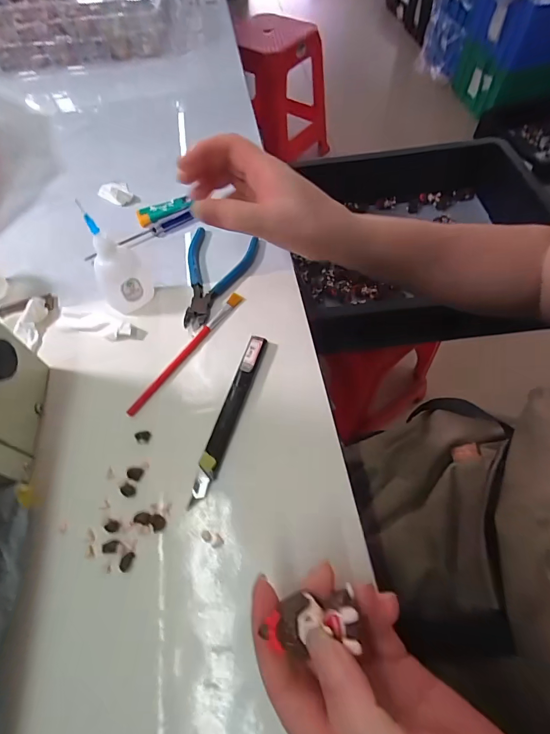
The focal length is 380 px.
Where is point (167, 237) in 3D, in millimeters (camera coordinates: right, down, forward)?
(-122, -146, 404)

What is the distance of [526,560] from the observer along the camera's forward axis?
9.62 inches

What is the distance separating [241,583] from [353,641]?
0.306ft

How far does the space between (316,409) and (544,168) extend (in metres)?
1.757

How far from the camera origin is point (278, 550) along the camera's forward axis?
10.19 inches

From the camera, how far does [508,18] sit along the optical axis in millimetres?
1458

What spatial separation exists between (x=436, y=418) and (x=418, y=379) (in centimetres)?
69.2

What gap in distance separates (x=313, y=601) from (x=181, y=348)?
218mm

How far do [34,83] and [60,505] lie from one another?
29.03 inches

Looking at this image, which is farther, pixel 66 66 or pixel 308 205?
pixel 66 66

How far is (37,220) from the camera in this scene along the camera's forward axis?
43.4 cm

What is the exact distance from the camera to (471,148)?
29.72 inches

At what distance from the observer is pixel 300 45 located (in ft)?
4.036

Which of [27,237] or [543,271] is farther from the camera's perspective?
[27,237]

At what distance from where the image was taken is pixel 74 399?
0.316m

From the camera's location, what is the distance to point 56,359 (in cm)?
33.2

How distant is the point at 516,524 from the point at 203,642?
20.6 cm

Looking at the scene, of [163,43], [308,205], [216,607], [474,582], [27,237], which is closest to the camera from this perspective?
[216,607]

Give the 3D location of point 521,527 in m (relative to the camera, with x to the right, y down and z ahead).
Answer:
(0.151, 0.097, 0.248)

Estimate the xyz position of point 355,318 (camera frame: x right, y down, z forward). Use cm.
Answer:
(11.9, -7.8, 57.3)

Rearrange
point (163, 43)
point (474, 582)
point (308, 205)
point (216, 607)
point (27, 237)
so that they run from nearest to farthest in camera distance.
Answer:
point (216, 607) → point (308, 205) → point (474, 582) → point (27, 237) → point (163, 43)

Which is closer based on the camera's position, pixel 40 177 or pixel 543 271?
pixel 543 271

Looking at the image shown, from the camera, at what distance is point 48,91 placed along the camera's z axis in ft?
2.041
